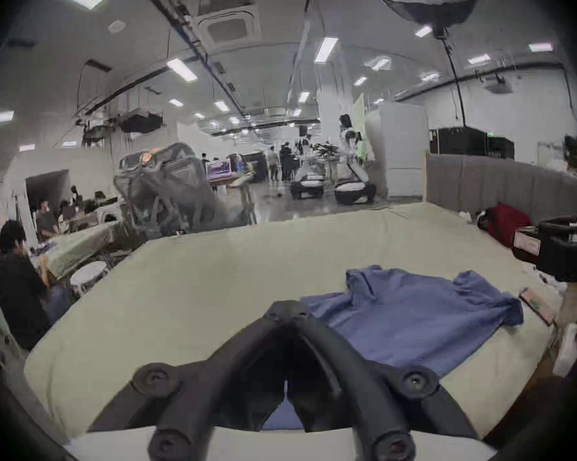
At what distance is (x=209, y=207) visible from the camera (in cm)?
117.7

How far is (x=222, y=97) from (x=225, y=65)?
1420mm

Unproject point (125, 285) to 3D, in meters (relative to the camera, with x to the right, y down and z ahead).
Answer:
(-0.675, 0.237, 0.569)

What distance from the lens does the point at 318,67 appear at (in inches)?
179.52

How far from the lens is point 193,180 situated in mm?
990

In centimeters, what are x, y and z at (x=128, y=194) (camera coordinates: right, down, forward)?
(-141.1, -30.2, 124.5)

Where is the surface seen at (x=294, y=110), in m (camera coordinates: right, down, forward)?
(0.264, -4.798, 6.554)

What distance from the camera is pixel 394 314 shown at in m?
0.353

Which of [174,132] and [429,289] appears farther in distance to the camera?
[174,132]

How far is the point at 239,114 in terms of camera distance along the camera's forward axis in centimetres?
655.0

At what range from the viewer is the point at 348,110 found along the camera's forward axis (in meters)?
5.008

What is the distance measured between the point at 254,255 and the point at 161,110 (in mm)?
7834

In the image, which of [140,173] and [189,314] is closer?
[189,314]

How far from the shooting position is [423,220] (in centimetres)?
85.3

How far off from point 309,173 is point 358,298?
12.934 feet

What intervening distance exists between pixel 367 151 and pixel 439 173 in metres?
2.756

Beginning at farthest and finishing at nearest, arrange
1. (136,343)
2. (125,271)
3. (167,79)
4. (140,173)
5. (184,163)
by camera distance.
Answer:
(167,79), (140,173), (184,163), (125,271), (136,343)

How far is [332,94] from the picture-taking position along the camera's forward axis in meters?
4.888

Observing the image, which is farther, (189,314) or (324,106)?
(324,106)

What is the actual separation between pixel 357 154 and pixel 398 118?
3.397 ft

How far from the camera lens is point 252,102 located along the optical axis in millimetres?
6540

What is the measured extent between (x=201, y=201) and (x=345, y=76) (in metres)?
6.380

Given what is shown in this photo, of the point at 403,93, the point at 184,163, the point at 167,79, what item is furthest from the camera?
the point at 403,93
